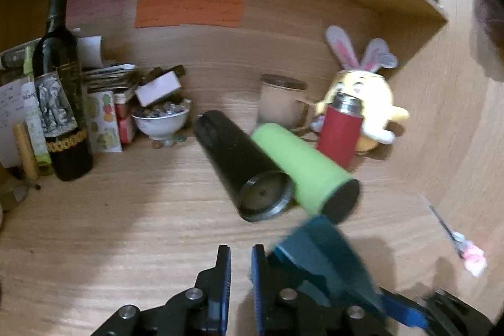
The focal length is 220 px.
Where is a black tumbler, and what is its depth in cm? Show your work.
Location: (259, 187)
Endpoints: (218, 176), (262, 151)
Apparent size = sqrt((262 - 218)**2 + (176 - 151)**2) = 51 px
Physical size ~ 5.4 cm
Distance from the camera = focal length * physical size / apparent size = 220 * 5.4 / 51 = 23.3 cm
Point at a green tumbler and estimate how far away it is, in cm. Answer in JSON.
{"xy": [326, 189], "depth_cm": 19.9}
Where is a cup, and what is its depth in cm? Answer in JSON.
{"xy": [284, 104], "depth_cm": 36.1}
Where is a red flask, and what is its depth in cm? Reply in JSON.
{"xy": [340, 134], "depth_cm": 26.5}
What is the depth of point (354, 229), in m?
0.24
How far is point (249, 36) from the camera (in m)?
0.34
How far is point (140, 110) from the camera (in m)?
0.32
